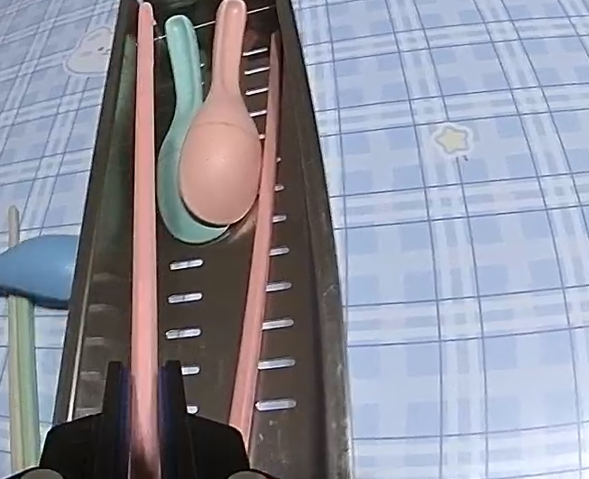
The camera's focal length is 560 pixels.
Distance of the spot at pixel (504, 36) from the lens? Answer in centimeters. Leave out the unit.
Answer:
26.6
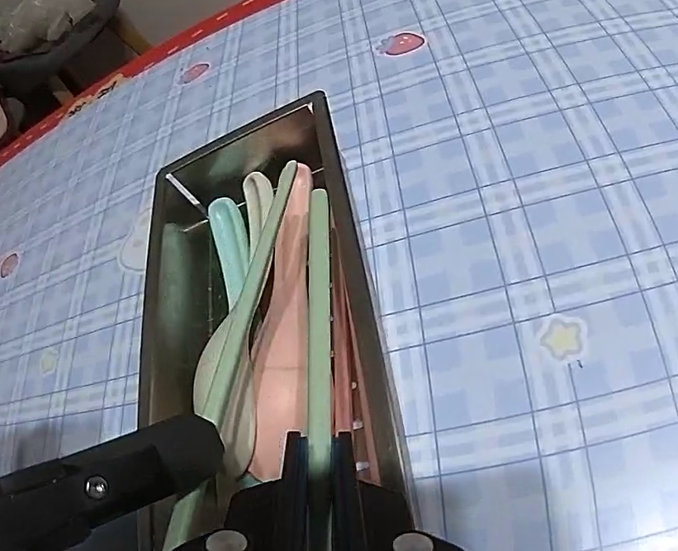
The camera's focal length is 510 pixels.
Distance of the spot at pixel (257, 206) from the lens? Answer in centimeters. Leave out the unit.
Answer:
24.7
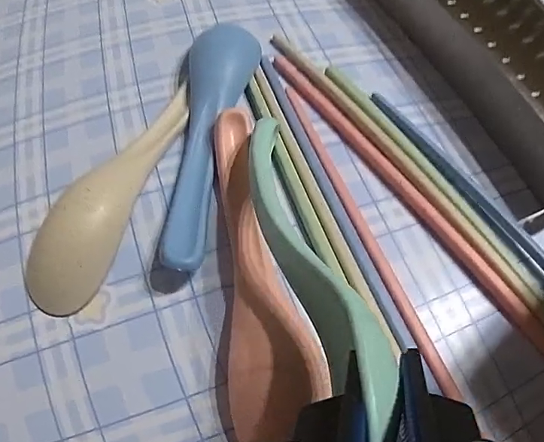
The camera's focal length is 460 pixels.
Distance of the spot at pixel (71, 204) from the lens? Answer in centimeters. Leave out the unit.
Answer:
16.9
